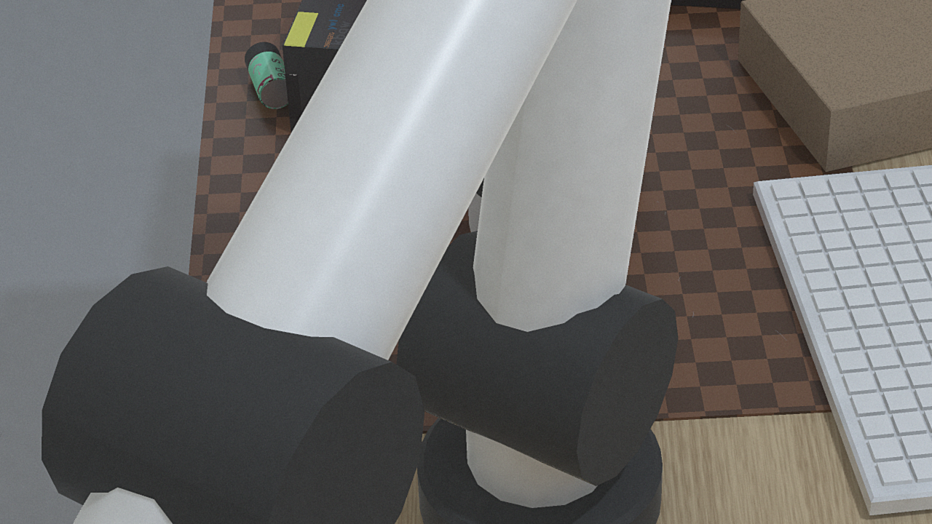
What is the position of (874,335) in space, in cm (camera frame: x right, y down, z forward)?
(24.6, 4.4, 130.1)

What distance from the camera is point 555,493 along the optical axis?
1167 mm

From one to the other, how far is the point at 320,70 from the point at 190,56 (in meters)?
1.46

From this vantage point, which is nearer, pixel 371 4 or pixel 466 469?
pixel 371 4

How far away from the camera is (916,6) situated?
1.52 meters

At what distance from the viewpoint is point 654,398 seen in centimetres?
116.5

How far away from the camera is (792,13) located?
59.88 inches

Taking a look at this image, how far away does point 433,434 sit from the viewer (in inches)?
48.03

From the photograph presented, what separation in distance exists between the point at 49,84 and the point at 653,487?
6.026 ft

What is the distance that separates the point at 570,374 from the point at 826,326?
274 millimetres

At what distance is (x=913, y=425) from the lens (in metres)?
1.24

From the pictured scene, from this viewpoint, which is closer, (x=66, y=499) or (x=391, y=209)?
(x=391, y=209)

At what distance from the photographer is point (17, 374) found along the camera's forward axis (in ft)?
7.91

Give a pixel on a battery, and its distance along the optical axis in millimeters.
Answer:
[267,74], 1528 millimeters

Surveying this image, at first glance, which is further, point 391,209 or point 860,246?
point 860,246

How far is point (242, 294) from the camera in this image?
851mm

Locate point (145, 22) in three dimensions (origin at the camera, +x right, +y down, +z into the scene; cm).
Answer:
(-44.0, -32.9, 297.3)

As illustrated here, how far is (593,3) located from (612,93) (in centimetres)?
4.9
